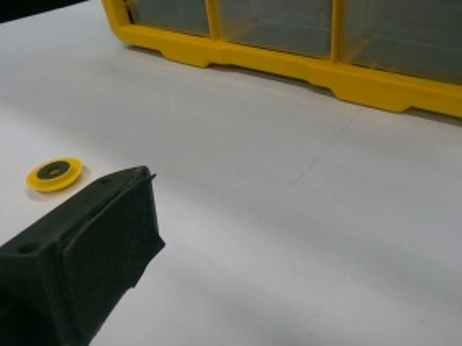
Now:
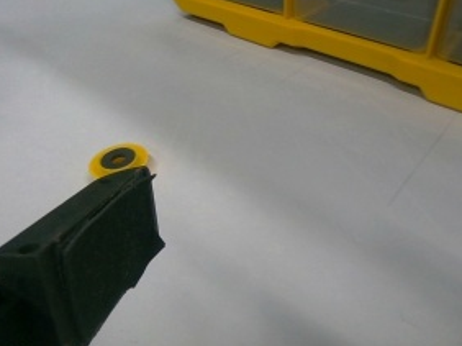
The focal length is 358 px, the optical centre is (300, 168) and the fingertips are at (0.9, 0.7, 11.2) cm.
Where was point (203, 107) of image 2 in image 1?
[137, 123]
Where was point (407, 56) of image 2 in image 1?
[315, 63]
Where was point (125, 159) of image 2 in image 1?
[60, 170]
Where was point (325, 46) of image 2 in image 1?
[249, 62]
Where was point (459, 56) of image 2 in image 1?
[362, 59]
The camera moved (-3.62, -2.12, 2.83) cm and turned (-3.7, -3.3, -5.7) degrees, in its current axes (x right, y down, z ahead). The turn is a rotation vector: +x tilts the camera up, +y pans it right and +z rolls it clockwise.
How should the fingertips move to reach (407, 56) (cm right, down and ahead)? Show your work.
In image 1: (315, 63)
Lens distortion: small
With the camera's turn undone = (315, 63) rotated by (3.7, 3.3, 5.7) degrees = (348, 40)
Disparity in x = 348 - 407 = -59 px
Pixels from centre = 348 - 300 = 48 px
Depth = (focal length * move right - pixels from centre * move ahead) / disparity = (358 * (-3.62) - 48 * 2.83) / (-59) = (-1295.96 - 135.84) / (-59) = -1431.8 / (-59) = 24.3 cm
Right of the camera = (x - centre x) * depth / focal length = (407 - 300) * 24.3 / 358 = 7.3 cm
Down from the camera = (y - centre y) * depth / focal length = (56 - 168) * 24.3 / 358 = -7.6 cm
From the fingertips = (right, down, depth) - fingertips = (7.3, -7.6, 24.3) - (0.9, 0.7, 11.2) = (6.4, -8.3, 13.1) cm
If I closed now, would that point be between the fingertips? no
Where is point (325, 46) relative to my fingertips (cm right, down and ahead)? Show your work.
In image 1: (249, 62)
Lens distortion: small
With the camera's turn undone = (249, 62) rotated by (3.7, 3.3, 5.7) degrees = (281, 33)
Disparity in x = 281 - 325 = -44 px
Pixels from centre = 281 - 300 = -19 px
Depth = (focal length * move right - pixels from centre * move ahead) / disparity = (358 * (-3.62) - (-19) * 2.83) / (-44) = (-1295.96 - (-53.77)) / (-44) = -1242.19 / (-44) = 28.2 cm
Right of the camera = (x - centre x) * depth / focal length = (325 - 300) * 28.2 / 358 = 2.0 cm
Down from the camera = (y - centre y) * depth / focal length = (46 - 168) * 28.2 / 358 = -9.6 cm
From the fingertips = (right, down, depth) - fingertips = (2.0, -9.6, 28.2) - (0.9, 0.7, 11.2) = (1.1, -10.3, 17.0) cm
If I closed now, would that point be between the fingertips? no
